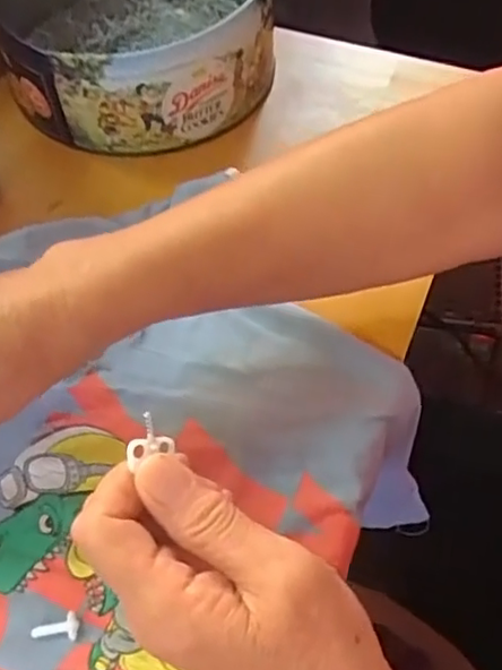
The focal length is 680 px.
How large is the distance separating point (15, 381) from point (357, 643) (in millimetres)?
159

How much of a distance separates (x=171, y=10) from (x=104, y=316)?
353 mm

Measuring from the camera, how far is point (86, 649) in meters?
0.273

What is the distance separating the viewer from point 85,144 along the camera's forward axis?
0.444 metres

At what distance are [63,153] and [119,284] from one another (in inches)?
8.60

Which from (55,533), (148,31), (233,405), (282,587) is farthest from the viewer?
(148,31)

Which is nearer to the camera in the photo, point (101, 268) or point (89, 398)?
point (101, 268)

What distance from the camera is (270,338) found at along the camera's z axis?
1.190 feet

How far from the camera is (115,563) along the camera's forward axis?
0.220 metres

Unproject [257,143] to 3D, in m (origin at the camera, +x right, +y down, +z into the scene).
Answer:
(0.003, -0.130, 0.463)

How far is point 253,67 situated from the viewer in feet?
1.472

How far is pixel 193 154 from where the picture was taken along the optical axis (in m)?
0.443

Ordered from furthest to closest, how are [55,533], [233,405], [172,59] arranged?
[172,59] → [233,405] → [55,533]

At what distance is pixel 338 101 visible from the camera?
1.601 ft

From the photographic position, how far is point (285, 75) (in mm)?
490

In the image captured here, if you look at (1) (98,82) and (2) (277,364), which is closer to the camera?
(2) (277,364)

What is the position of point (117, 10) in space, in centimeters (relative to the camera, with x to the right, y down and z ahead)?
(-10.3, -24.8, 52.0)

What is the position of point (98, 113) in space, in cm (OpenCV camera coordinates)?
(-9.5, -13.7, 42.0)

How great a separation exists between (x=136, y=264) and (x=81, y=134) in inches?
8.12

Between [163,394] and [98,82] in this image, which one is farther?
[98,82]

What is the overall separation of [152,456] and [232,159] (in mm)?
270

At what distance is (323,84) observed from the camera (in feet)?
1.626
